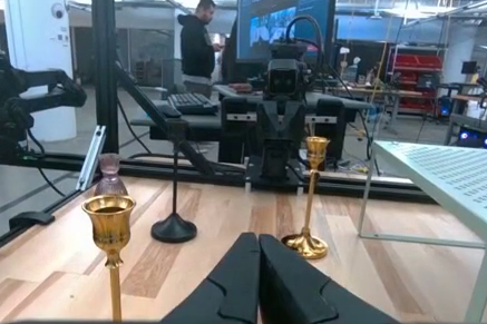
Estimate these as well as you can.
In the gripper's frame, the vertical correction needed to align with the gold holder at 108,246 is 0.06 m down.
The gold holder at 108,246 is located 0.15 m from the end effector's fingertips.
